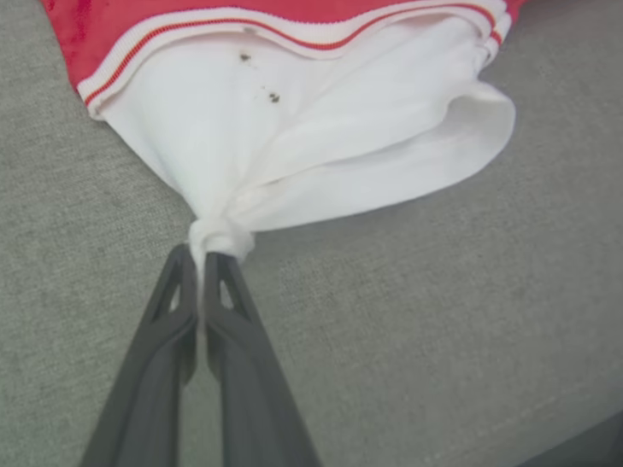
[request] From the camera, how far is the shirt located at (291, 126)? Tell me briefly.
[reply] Somewhere near 5.8 inches.
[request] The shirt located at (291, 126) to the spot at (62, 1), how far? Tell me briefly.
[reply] That's roughly 4.6 inches.
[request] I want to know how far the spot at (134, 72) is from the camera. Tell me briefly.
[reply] 5.9 inches from the camera.
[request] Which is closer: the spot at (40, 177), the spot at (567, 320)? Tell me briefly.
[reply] Looks like the spot at (40, 177).
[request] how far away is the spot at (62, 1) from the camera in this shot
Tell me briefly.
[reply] The spot at (62, 1) sits about 6.3 inches away.
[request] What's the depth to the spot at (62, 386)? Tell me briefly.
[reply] 4.9 inches from the camera.
